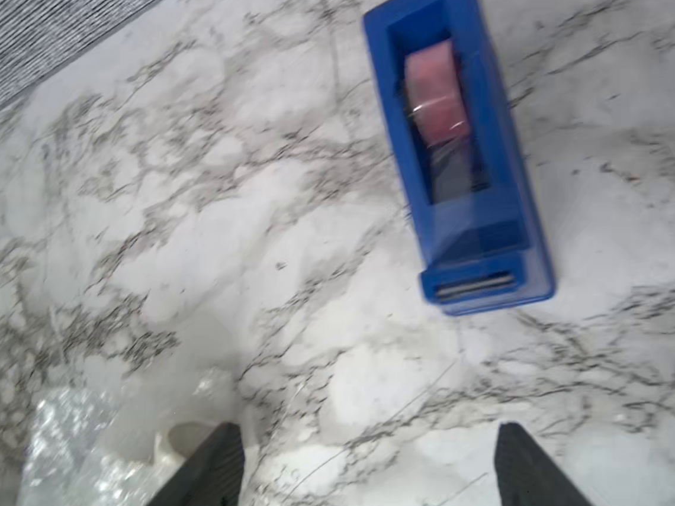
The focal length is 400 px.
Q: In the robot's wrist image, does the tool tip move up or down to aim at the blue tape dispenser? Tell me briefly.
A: Up, toward the blue tape dispenser.
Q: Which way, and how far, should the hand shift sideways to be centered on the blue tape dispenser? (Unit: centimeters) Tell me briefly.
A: 3.1 centimeters right, approximately.
